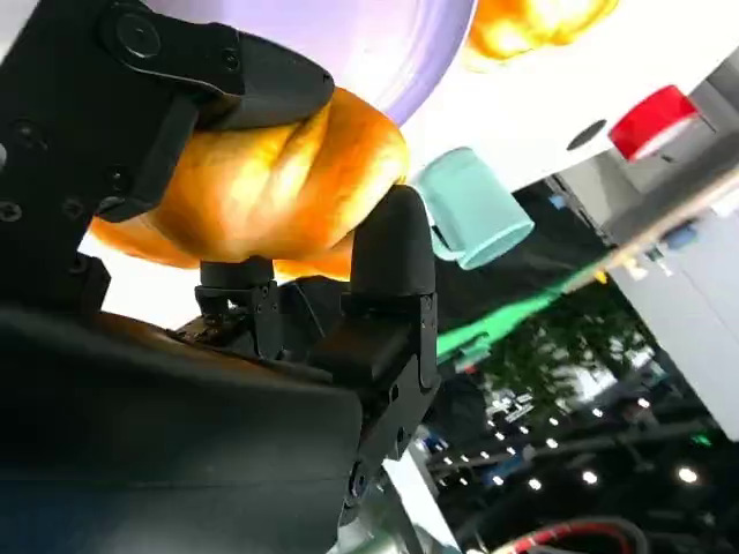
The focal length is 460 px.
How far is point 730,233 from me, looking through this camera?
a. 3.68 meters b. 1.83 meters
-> b
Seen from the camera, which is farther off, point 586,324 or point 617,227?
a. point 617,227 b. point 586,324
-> b
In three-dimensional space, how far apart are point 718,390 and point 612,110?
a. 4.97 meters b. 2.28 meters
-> b
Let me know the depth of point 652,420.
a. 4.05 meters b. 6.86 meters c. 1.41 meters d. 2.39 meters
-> a
